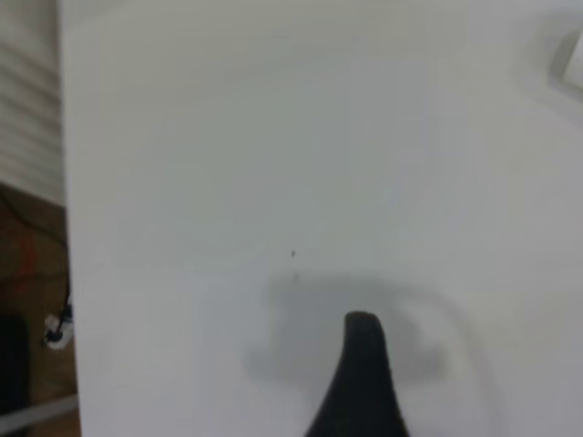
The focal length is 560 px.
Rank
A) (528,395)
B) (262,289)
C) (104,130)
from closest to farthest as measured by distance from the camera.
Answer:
(528,395)
(262,289)
(104,130)

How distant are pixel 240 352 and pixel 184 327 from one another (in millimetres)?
59

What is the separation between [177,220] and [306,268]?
0.136 metres

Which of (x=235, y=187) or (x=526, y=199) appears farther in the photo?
(x=235, y=187)

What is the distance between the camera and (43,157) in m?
0.665

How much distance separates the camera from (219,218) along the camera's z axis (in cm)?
53.8

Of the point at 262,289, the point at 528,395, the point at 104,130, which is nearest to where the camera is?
the point at 528,395

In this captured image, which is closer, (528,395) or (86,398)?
(528,395)

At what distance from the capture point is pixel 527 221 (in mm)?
487

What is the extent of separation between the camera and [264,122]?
543 millimetres

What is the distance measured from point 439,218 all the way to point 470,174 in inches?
1.89

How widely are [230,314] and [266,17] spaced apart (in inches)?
11.58

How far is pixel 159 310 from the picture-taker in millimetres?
535

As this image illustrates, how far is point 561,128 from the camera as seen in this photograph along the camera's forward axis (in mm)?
494

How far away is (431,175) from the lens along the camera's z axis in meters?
0.508

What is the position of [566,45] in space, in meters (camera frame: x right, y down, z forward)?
(0.240, -0.161, 0.503)

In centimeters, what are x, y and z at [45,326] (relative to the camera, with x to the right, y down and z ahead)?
(-77.1, 31.0, 172.0)

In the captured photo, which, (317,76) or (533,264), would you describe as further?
(317,76)

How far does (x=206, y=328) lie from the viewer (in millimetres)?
525

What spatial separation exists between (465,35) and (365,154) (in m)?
0.143

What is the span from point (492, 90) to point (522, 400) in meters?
0.271

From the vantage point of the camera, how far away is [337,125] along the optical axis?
530 millimetres

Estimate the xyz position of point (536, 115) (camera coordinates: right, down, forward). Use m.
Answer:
(0.211, -0.098, 0.499)
